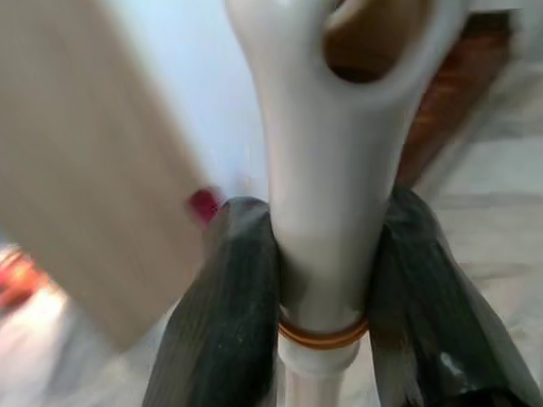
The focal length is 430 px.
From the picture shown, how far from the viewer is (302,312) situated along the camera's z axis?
85mm

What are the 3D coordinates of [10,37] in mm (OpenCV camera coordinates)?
(-513, -326, 859)

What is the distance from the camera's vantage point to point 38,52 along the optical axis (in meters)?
0.89

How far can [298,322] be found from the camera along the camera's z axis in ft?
0.28

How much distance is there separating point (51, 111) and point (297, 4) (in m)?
0.98

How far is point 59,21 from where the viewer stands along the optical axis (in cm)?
89.5

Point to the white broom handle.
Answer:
(332, 154)

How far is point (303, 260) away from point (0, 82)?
0.99 m

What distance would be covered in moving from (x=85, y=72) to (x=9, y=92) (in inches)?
6.01

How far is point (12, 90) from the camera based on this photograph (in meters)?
0.88

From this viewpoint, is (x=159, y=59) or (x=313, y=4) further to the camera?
(x=159, y=59)

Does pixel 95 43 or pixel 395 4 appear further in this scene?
pixel 95 43

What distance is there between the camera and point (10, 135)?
896 millimetres

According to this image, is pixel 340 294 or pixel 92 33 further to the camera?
pixel 92 33

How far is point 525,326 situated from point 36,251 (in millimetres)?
1053

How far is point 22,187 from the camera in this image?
3.057 ft

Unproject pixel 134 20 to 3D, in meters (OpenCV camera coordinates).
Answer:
(-0.280, -0.374, 0.884)

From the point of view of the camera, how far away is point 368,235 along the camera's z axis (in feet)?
0.25
